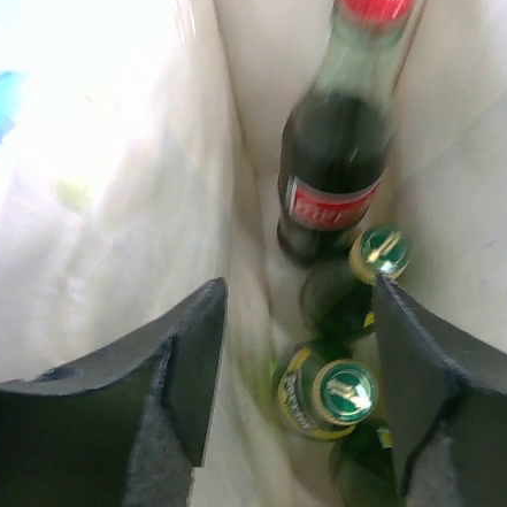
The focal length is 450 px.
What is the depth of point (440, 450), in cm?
7.7
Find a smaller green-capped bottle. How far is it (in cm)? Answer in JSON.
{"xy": [361, 463], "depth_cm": 28.1}
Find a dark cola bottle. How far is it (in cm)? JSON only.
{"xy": [338, 130], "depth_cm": 21.8}
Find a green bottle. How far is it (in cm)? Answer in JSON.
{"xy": [325, 392], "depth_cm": 19.8}
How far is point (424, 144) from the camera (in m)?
0.27
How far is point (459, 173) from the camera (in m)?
0.24
